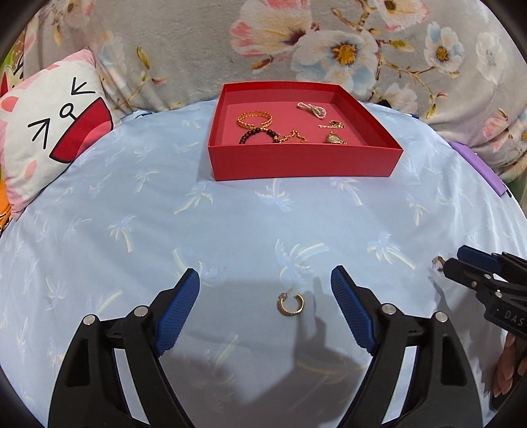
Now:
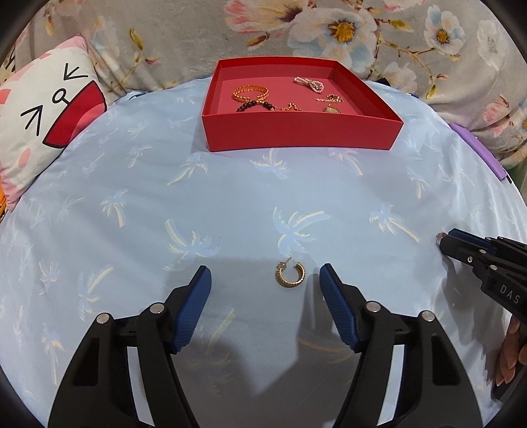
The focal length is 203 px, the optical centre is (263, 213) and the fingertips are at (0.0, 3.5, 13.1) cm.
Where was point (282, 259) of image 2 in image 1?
[283, 290]
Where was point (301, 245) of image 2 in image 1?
[301, 276]
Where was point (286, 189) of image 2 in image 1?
[288, 221]
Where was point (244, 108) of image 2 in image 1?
[248, 135]
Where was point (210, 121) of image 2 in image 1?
[216, 152]
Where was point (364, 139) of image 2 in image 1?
[365, 168]
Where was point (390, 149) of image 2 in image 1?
[390, 175]
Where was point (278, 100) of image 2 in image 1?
[281, 128]
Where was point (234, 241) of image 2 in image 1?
[239, 272]
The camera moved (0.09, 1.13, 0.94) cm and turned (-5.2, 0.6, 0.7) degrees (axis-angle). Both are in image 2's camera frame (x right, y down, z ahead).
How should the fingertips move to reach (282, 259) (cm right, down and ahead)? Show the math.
Match in image 1: (283, 290)
Lens distortion: too large to triangulate
Depth ~ 13.4 cm
Right of the camera = (x - centre x) * depth / focal length = (282 - 263) * 13.4 / 203 = 1.3 cm
Down from the camera = (y - centre y) * depth / focal length = (259 - 213) * 13.4 / 203 = 3.0 cm
Offset = (right, down, depth) - fingertips = (1.3, 3.0, 13.4) - (0.0, 3.5, 13.1) = (1.3, -0.5, 0.3) cm
Would the fingertips close on that exact spot? yes
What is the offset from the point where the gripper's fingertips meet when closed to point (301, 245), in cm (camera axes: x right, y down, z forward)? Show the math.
Match in image 1: (301, 276)
Lens distortion: too large to triangulate
Depth ~ 14.1 cm
Right of the camera = (x - centre x) * depth / focal length = (301 - 263) * 14.1 / 203 = 2.6 cm
Down from the camera = (y - centre y) * depth / focal length = (245 - 213) * 14.1 / 203 = 2.2 cm
Offset = (right, down, depth) - fingertips = (2.6, 2.2, 14.1) - (0.0, 3.5, 13.1) = (2.6, -1.3, 1.0) cm
Would the fingertips close on that exact spot? maybe
